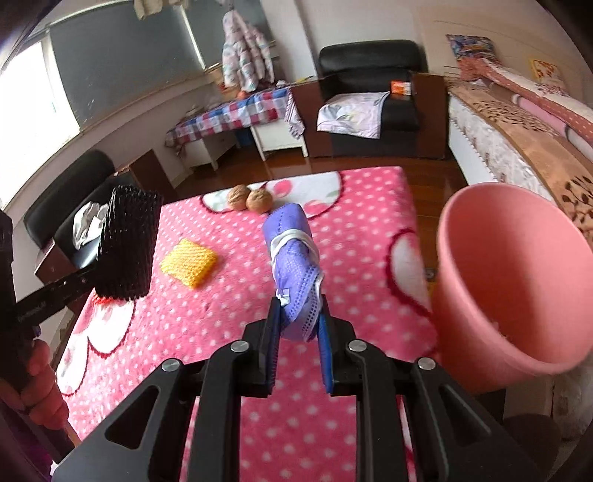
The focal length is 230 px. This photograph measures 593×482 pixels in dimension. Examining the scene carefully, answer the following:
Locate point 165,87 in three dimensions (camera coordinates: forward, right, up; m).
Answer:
(1.495, -1.249, 1.479)

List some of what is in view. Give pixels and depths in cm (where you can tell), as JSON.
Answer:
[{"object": "rolled purple face mask", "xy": [295, 260], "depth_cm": 11.5}, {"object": "pink bin", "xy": [508, 282]}, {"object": "checked table", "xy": [230, 115], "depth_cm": 144.4}, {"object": "black armchair", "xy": [400, 115], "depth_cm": 104.2}]

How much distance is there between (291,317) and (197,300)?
171 millimetres

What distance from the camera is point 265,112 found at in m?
1.361

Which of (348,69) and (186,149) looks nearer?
(348,69)

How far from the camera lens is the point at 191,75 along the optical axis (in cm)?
174.2

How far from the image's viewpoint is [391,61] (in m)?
1.158

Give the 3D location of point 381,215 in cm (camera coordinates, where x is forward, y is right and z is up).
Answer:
(24.1, 9.3, 3.2)

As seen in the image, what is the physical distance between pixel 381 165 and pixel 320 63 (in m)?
1.020

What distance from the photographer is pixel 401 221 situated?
0.225 meters

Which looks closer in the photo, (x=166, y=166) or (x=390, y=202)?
(x=390, y=202)

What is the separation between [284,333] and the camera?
107 mm

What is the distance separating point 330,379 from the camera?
68 millimetres

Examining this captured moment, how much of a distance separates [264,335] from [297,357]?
0.312 ft

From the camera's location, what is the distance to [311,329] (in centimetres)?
10.4

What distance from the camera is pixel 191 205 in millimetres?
377

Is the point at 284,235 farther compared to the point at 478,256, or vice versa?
the point at 478,256

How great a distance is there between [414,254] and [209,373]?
0.192 metres
